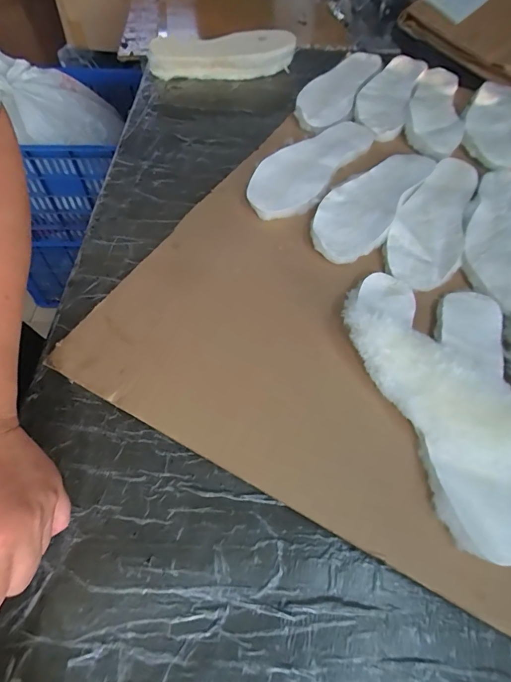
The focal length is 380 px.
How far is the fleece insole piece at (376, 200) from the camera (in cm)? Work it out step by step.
Endpoints: (405, 154), (331, 262)
Actual size ≈ 17.2 cm
Size in the image = √((405 - 331)² + (262 - 154)²) = 131 px
Distance = focal length · actual size / size in the image = 380 · 17.2 / 131 = 49.9 cm
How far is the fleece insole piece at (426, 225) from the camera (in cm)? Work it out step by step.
Endpoints: (447, 157), (420, 291)
Actual size ≈ 17.4 cm
Size in the image = √((447 - 420)² + (291 - 157)²) = 137 px
Distance = focal length · actual size / size in the image = 380 · 17.4 / 137 = 48.3 cm
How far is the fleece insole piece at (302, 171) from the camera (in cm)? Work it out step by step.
Endpoints: (251, 207), (369, 129)
Actual size ≈ 19.9 cm
Size in the image = √((369 - 251)² + (207 - 129)²) = 141 px
Distance = focal length · actual size / size in the image = 380 · 19.9 / 141 = 53.6 cm
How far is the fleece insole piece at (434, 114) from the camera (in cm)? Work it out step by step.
Endpoints: (444, 68), (428, 156)
Actual size ≈ 14.7 cm
Size in the image = √((444 - 428)² + (156 - 68)²) = 89 px
Distance = focal length · actual size / size in the image = 380 · 14.7 / 89 = 62.8 cm
